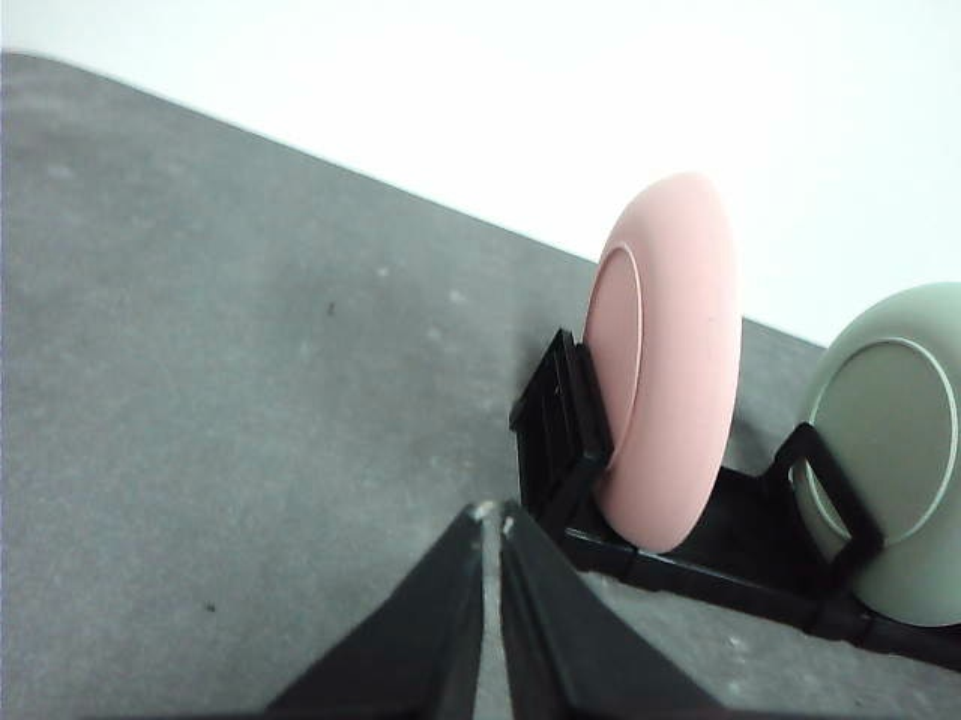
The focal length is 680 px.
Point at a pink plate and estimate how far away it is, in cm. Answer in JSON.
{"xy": [662, 329], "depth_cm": 29.1}
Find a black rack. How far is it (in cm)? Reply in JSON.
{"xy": [748, 558], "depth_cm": 43.5}
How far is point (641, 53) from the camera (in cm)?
65.7
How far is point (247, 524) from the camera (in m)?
0.31
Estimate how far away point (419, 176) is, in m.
0.72
